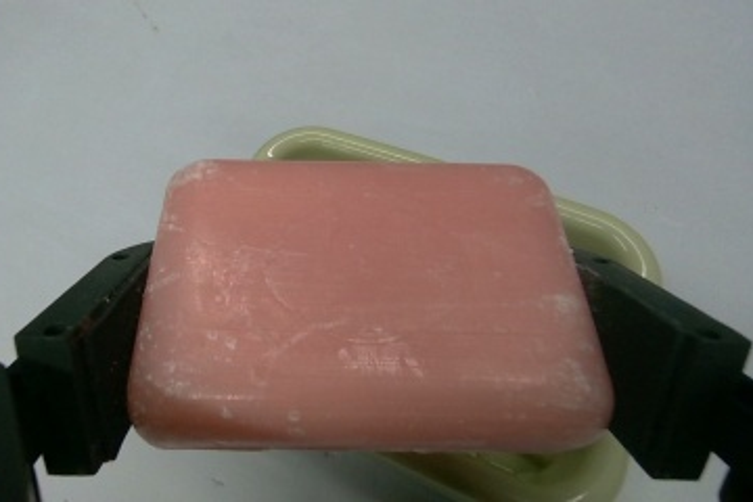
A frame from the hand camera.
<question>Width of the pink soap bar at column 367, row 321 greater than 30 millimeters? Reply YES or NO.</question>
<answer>YES.</answer>
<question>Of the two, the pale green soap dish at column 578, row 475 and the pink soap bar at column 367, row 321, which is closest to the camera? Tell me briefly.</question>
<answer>The pink soap bar.</answer>
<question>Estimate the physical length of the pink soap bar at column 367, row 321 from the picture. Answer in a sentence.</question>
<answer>My estimate is 70 millimeters.</answer>
